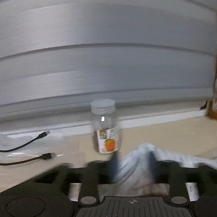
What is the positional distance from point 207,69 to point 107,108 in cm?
25.6

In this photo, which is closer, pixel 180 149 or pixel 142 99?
pixel 180 149

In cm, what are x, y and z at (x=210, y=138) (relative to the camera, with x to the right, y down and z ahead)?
(21.4, 6.3, 27.0)

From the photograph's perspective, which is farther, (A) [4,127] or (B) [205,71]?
(B) [205,71]

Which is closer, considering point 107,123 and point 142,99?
point 107,123

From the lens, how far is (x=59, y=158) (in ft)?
0.803

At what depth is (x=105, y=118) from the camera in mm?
245

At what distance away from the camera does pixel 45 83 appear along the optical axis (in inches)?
9.77

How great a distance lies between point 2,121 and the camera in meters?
0.259

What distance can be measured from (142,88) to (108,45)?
0.103 metres

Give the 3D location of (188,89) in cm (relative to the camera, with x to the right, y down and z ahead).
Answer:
(17.5, -4.4, 30.5)

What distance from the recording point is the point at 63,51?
0.778ft

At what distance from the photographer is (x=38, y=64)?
0.773 ft

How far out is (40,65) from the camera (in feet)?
0.775

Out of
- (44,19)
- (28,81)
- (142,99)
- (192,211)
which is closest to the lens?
(192,211)

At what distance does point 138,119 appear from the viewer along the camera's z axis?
0.333m

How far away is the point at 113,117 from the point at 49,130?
13.8 cm

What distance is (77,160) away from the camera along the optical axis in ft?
0.794

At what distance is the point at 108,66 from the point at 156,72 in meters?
0.095

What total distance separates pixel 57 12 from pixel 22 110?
0.584ft

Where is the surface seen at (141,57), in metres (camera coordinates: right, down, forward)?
(0.057, -0.094, 0.265)

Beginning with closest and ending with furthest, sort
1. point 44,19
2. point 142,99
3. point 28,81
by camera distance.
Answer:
point 44,19
point 28,81
point 142,99

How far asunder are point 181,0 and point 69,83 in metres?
0.279
